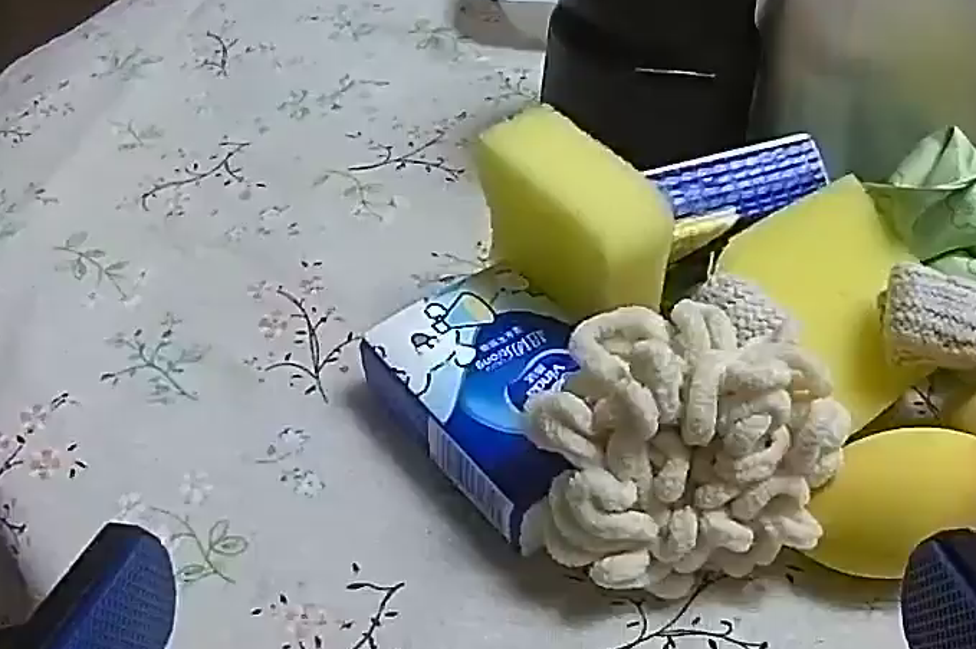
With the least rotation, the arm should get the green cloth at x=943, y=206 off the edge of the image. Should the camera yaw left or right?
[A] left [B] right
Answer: [A]
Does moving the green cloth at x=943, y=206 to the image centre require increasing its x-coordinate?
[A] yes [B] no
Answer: [B]
